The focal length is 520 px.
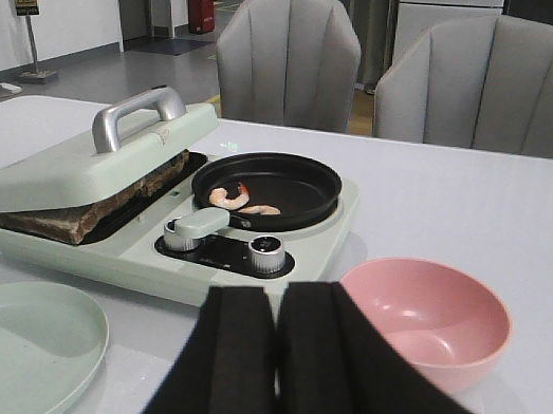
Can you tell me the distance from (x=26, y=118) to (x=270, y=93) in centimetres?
98.2

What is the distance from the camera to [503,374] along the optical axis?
0.435 meters

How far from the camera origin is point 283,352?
0.308 ft

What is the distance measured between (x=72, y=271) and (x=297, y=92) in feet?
4.678

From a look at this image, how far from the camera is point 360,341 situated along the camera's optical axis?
88mm

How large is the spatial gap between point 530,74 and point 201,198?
977 millimetres

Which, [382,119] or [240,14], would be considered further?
[240,14]

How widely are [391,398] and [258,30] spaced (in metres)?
1.797

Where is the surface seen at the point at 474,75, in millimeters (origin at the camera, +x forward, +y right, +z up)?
(1266, 478, 319)

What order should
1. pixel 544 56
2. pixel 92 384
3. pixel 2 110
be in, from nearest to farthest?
pixel 92 384
pixel 2 110
pixel 544 56

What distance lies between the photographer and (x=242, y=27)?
5.665 feet

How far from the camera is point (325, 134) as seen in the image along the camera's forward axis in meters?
0.932

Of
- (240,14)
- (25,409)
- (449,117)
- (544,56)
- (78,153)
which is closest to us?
(25,409)

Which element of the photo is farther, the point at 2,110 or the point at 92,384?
the point at 2,110

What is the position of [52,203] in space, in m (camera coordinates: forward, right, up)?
(0.463, -0.200, 0.003)

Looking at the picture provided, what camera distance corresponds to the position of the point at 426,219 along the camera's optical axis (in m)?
0.662

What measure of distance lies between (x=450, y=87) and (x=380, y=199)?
0.698m

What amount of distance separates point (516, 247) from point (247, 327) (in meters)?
0.586

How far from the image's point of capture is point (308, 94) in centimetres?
180.9

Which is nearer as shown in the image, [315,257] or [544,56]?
[315,257]

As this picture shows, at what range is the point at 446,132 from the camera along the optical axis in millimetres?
1305

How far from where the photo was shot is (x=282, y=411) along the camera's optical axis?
0.084 metres

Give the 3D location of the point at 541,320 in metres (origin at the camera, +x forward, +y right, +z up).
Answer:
(0.496, 0.244, -0.104)
